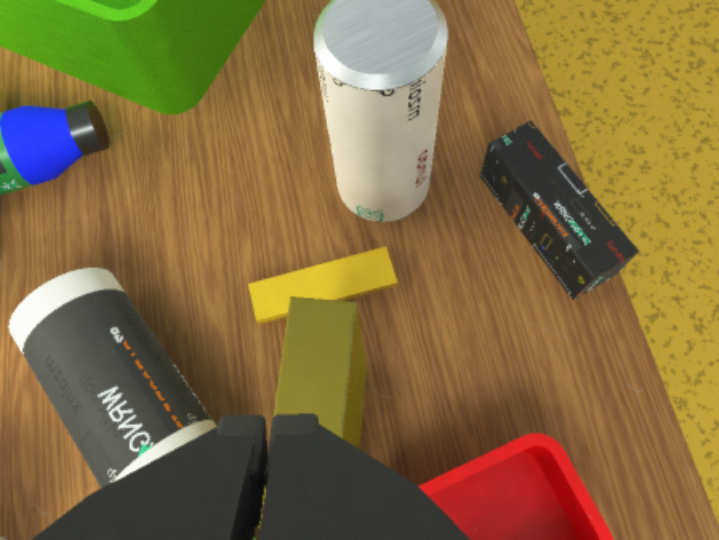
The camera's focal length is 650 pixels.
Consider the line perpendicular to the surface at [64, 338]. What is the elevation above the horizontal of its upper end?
87 deg.

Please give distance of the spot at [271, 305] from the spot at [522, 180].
14.6 cm.

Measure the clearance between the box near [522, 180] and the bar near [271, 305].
6.9 cm.

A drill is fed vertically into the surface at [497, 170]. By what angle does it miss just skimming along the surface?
0 deg.

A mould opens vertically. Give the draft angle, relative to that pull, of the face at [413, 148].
0 deg.

